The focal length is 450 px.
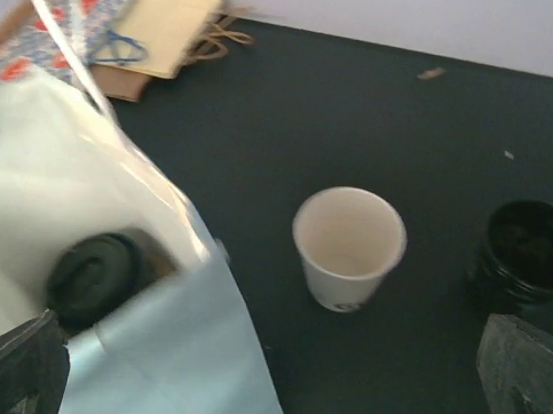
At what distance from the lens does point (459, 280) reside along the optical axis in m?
0.465

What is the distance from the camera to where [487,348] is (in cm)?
9.5

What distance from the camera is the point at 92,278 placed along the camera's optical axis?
353 mm

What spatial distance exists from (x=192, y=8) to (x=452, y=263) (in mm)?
538

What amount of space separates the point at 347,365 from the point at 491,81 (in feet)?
1.443

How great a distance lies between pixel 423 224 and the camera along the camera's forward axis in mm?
501

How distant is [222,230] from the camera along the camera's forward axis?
20.04 inches

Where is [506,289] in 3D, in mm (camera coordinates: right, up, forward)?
(192, -69, 383)

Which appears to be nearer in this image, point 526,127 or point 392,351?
point 392,351

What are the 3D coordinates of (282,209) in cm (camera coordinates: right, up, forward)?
(0.6, -0.3, 52.0)

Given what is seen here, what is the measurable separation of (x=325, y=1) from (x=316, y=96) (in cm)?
17.1

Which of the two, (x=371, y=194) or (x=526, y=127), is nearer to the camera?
(x=371, y=194)

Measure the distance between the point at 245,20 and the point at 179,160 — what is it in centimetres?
30.5

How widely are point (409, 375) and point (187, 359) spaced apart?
0.883 ft

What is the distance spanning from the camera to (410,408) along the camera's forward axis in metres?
0.403

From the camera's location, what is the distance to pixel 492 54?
64.3 centimetres

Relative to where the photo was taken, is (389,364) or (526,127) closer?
(389,364)

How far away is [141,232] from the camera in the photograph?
38.2cm

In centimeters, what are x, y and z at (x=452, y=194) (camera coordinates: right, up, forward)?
(20.2, 1.4, 52.0)

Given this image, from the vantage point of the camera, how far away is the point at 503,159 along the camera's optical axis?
0.544 m

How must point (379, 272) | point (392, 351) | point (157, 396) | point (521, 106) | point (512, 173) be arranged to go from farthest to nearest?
1. point (521, 106)
2. point (512, 173)
3. point (392, 351)
4. point (379, 272)
5. point (157, 396)

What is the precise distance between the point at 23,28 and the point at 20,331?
0.786 metres

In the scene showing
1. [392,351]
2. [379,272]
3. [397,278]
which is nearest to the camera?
[379,272]
